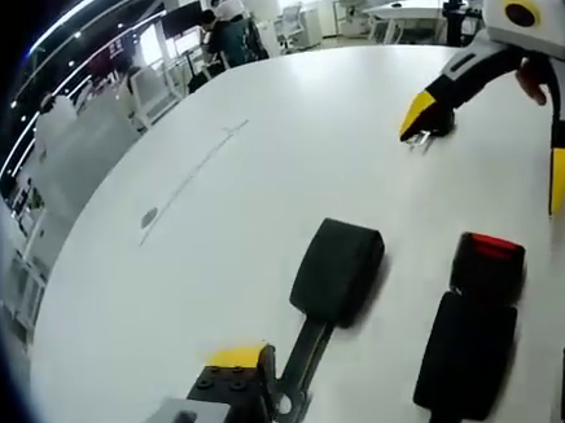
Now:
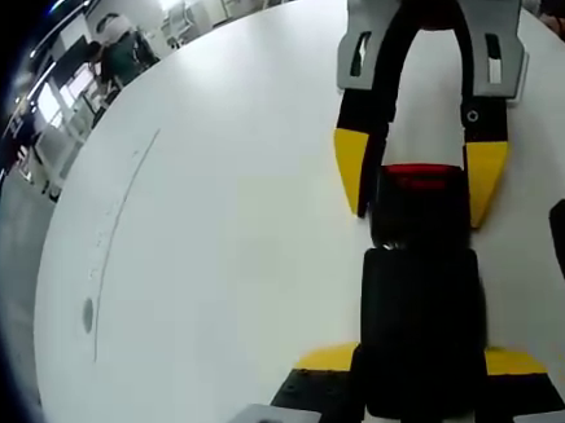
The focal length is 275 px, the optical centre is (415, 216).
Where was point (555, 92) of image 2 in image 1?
[538, 157]
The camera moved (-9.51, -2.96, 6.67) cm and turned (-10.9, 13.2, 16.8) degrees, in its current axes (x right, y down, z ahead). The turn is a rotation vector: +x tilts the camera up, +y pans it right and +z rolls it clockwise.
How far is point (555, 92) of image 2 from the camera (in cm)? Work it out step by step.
Match in image 1: (538, 157)
Lens distortion: too large to triangulate
Estimated depth ≈ 22.3 cm
